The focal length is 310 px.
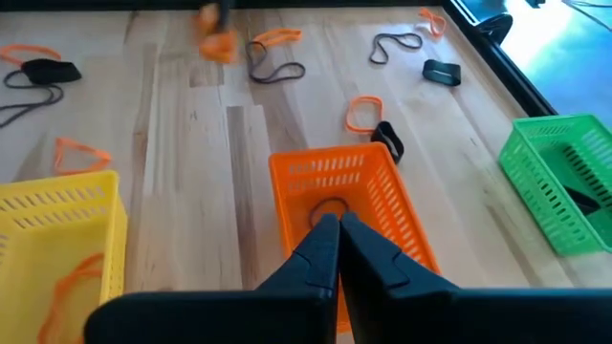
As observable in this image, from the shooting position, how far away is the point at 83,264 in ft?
0.84

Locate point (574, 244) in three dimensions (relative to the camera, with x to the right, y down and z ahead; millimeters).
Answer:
(247, 68, 290)

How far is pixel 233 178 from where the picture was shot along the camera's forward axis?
324 millimetres

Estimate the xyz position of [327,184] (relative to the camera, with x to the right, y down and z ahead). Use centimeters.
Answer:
(1.6, 1.3, 31.9)

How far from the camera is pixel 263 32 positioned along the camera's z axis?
0.47 metres

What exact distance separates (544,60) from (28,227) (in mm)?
2696

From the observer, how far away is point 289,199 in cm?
31.4

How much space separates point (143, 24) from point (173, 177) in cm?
28.1

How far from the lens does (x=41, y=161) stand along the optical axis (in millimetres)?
310

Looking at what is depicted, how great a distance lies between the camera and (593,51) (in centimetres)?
222.1

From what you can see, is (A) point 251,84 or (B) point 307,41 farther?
(B) point 307,41

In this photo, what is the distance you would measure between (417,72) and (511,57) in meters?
0.15

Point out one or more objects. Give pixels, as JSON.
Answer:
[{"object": "black band", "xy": [579, 198]}]

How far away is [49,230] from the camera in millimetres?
269

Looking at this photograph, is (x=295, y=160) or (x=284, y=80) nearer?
(x=295, y=160)

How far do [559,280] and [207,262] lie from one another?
0.34m

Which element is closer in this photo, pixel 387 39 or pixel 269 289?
pixel 269 289

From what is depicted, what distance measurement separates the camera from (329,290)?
0.185ft
